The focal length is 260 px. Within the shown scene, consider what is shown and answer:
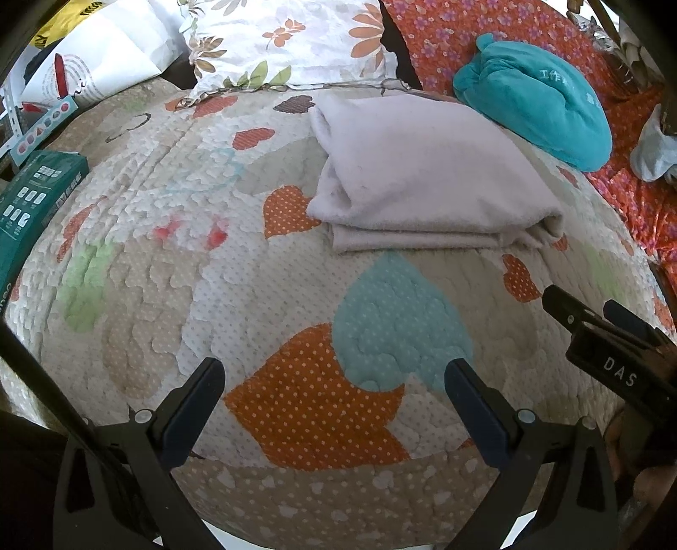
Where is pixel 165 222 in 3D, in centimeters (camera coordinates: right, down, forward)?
(-15.1, -5.4, 19.2)

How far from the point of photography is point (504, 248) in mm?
187

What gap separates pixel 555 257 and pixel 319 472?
0.901ft

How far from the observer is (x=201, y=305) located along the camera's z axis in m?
0.150

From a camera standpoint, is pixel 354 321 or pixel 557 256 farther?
pixel 557 256

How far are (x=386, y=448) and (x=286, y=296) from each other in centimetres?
10.7

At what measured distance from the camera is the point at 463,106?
224 millimetres

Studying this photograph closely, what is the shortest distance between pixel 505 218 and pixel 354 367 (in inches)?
5.93

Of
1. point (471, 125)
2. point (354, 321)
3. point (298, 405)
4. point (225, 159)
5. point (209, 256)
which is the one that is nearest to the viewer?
point (298, 405)

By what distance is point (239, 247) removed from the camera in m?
0.177

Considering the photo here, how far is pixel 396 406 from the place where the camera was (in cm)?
12.6

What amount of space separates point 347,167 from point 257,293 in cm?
10.4

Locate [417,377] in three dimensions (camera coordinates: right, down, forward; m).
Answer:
(0.046, 0.053, 0.134)

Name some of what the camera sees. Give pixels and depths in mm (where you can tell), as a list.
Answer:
- pale lilac fleece cloth [427, 178]: 167 mm
- orange floral sheet [427, 38]
- floral pillow [287, 42]
- green box [33, 198]
- heart-patterned quilt [295, 321]: 149 mm

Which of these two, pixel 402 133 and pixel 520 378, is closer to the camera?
pixel 520 378

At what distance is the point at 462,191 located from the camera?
0.165 meters

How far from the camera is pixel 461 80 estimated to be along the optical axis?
38.1 centimetres

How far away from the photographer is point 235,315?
0.488ft
